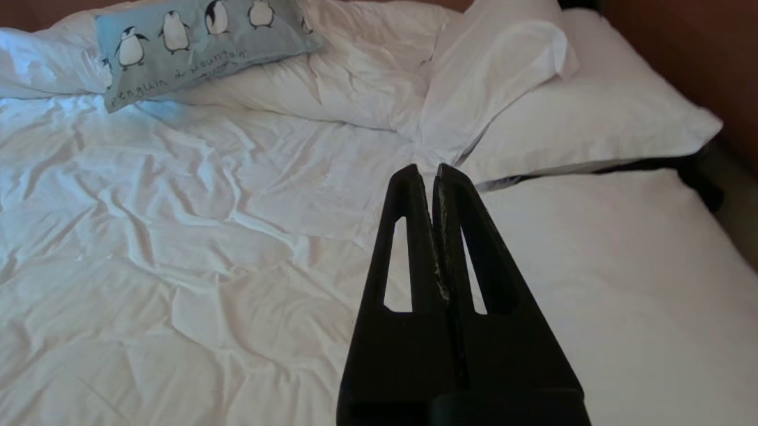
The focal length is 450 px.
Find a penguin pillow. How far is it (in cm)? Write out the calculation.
Location: (188, 39)
Opposite edges: (104, 64), (297, 6)
Apparent span = sqrt((297 - 104)**2 + (64 - 6)**2) = 202 px
True span ~ 53.0 cm
Depth = focal length * true span / apparent span = 450 * 53.0 / 202 = 118.1 cm
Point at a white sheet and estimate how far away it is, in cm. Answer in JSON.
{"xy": [163, 223], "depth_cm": 88.5}
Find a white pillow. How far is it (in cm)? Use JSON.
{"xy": [603, 119], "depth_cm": 84.3}
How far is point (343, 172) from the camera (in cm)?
105.7
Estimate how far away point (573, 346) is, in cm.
51.9
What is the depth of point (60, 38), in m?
1.279
